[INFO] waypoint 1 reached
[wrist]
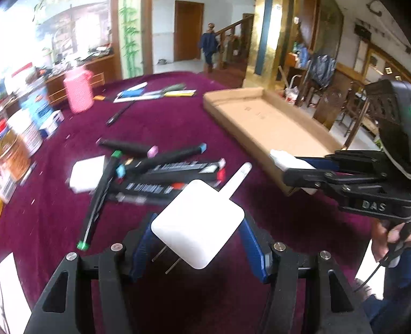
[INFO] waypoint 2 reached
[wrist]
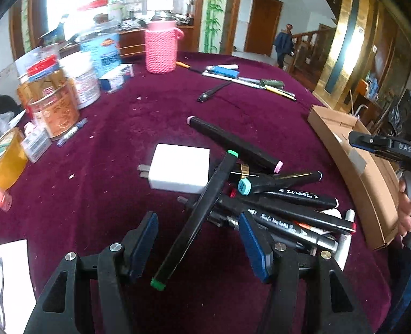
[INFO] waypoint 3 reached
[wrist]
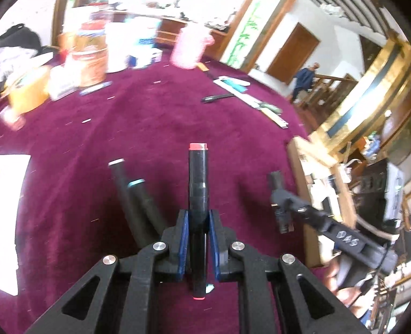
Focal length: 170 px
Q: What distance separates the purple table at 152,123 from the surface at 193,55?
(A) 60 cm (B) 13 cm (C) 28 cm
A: C
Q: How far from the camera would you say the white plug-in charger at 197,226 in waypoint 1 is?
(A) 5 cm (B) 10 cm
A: B
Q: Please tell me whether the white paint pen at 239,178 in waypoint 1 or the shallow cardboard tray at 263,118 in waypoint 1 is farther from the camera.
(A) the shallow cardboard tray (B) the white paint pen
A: A
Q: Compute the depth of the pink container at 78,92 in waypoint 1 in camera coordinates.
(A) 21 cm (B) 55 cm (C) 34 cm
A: C
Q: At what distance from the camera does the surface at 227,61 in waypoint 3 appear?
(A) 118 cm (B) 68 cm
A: A
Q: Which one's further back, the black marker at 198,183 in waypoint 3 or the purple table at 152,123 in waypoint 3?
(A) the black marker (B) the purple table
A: B
